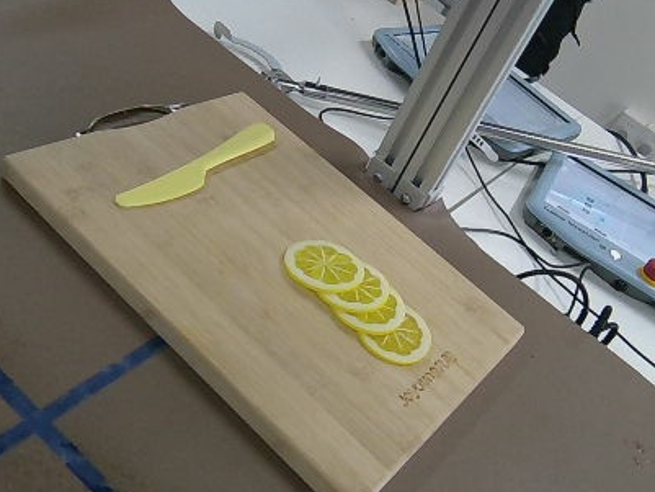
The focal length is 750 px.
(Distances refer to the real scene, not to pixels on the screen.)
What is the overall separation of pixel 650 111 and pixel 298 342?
2221 mm

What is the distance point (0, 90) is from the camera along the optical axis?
1.956 ft

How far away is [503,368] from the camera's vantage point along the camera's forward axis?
0.576 m

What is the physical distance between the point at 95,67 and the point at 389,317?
13.56 inches

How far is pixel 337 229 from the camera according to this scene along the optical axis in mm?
595

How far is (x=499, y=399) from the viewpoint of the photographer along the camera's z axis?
0.550 meters

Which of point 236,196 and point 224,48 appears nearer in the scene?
point 236,196

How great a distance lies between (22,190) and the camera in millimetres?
518

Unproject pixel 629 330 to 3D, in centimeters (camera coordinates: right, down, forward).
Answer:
(34.8, 9.8, 85.4)

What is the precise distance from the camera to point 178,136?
605 millimetres

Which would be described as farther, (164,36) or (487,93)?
(164,36)

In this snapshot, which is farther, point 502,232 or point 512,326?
point 502,232

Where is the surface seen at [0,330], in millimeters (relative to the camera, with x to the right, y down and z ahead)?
(-186, 49, 444)

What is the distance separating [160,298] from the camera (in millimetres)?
482

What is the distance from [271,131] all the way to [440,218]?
6.60 inches

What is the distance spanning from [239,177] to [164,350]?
0.174 meters

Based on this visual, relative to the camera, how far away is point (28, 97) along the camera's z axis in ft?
1.974

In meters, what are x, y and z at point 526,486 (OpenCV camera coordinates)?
(0.133, 0.161, 0.501)

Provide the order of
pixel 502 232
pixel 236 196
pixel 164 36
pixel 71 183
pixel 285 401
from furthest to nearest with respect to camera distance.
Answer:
pixel 502 232
pixel 164 36
pixel 236 196
pixel 71 183
pixel 285 401

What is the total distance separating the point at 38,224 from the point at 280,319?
0.171 metres

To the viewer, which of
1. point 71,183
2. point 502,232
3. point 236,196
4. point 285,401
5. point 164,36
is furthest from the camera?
point 502,232

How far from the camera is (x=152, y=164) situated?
571mm

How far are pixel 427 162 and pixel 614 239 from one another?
0.409 meters
